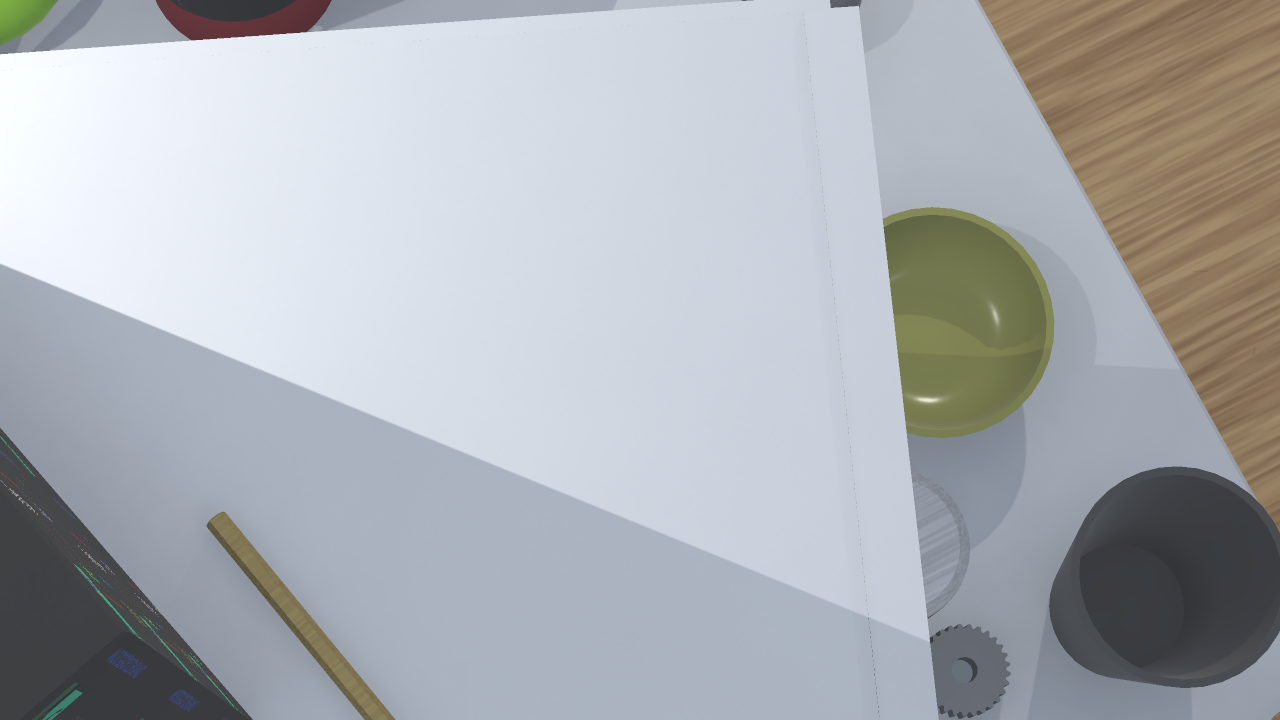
Along the camera's viewing axis, the bowl at pixel 964,320 is 1.04 meters out.
In camera coordinates, the cup at pixel 1170,581 has a depth of 1.03 meters.
As far as I can tell, pixel 574,321 is 0.63 meters from the camera.
A string stretched from the bowl at pixel 964,320 to the gear at pixel 982,667 would measure 0.14 meters.
